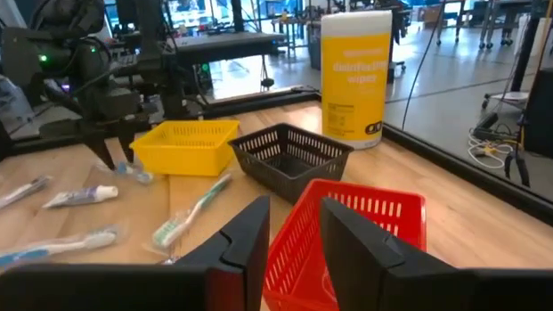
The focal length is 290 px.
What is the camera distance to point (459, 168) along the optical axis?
40.2 centimetres

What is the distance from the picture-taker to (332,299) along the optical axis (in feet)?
0.800

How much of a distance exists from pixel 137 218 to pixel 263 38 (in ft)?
2.988

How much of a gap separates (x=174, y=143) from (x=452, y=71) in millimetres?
4891

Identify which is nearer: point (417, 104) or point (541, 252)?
point (541, 252)

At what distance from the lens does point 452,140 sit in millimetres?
2388

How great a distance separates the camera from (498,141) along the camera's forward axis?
7.402ft

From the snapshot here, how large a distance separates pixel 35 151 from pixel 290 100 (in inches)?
23.65

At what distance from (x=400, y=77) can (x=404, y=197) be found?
4372mm

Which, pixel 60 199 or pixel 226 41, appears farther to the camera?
pixel 226 41

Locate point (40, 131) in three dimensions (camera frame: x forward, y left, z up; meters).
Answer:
(0.412, 0.342, 0.035)

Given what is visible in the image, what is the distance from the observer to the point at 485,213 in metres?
0.331

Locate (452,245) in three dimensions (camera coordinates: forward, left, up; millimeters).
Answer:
(293, -179, -91)

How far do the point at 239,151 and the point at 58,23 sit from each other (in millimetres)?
321

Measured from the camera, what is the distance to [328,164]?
355 millimetres

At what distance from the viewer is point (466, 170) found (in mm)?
390

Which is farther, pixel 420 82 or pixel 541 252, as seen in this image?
pixel 420 82

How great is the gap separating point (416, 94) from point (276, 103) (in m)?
3.304

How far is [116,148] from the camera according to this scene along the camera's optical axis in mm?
586

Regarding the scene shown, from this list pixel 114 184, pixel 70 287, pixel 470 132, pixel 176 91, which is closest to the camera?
pixel 70 287

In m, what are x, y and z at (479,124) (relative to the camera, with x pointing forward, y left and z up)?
(2.546, -1.788, 0.274)

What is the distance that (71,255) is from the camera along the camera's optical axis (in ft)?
1.048

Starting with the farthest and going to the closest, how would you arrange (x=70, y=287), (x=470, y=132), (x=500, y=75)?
(x=500, y=75)
(x=470, y=132)
(x=70, y=287)
